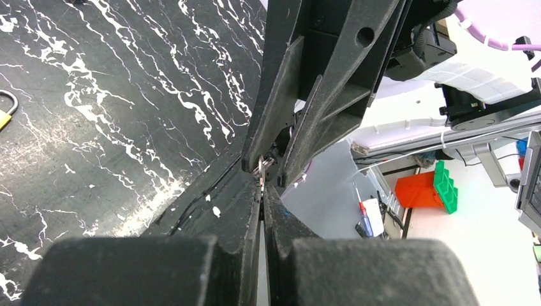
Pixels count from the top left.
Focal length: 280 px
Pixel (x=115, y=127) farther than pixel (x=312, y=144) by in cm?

26.1

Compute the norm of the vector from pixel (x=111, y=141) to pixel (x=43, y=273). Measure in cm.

42.1

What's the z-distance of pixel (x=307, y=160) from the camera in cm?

15.1

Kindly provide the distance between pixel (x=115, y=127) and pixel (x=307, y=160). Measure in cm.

35.9

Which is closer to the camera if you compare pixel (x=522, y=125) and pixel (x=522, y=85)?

pixel (x=522, y=85)

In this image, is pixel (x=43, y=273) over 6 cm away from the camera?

no

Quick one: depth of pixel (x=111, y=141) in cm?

40.1

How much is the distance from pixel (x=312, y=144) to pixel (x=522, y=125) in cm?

70.4

